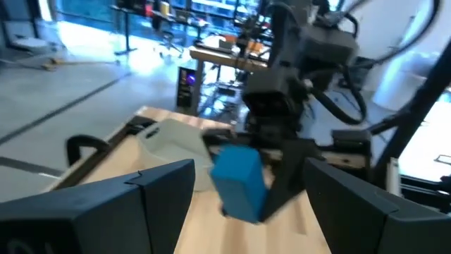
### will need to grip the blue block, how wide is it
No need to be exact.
4 centimetres

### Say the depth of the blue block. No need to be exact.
17 centimetres

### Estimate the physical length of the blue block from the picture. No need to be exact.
7 centimetres

